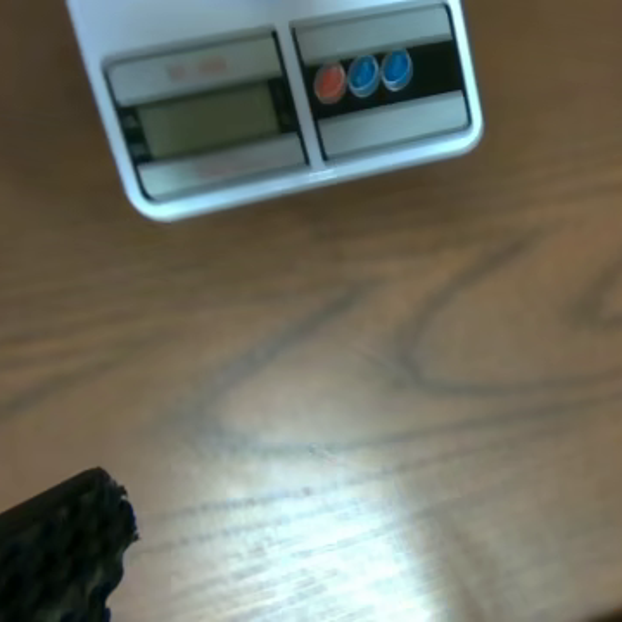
Query: Along the approach axis only, how far from the fingertips to the display at (197, 123)?
(A) 7.3 centimetres (B) 35.3 centimetres (C) 16.1 centimetres
Result: C
Query: By how much, and which way, is the white scale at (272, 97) off to the side of the gripper?
(A) 5.0 centimetres left (B) 5.0 centimetres right
Result: A
Query: By how much, and which way, is the blue button at (363, 80) off to the side of the gripper? [cm]
Result: 1.3 centimetres left
Query: To point the jaws dead-on at the display at (197, 123), how much should they move horizontally and vertically in the gripper's frame?
(A) 7.8 centimetres left, then 4.2 centimetres down (B) 7.8 centimetres right, then 4.2 centimetres down (C) 7.8 centimetres left, then 4.2 centimetres up (D) 7.8 centimetres right, then 4.2 centimetres up
Result: C
Query: Distance the end effector must still advance to come level with the blue button at (363, 80)?
(A) 31.6 centimetres (B) 18.0 centimetres
Result: B
